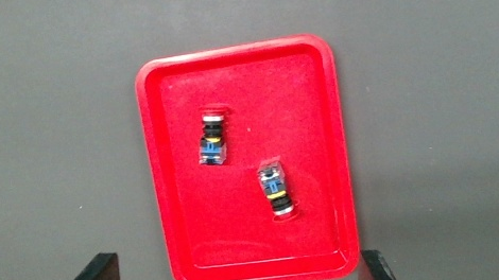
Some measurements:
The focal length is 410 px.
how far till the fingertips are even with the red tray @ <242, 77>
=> Ignoring sideways offset, the red tray @ <242, 77> is ahead of the fingertips along the gripper's axis by 0.410 metres.
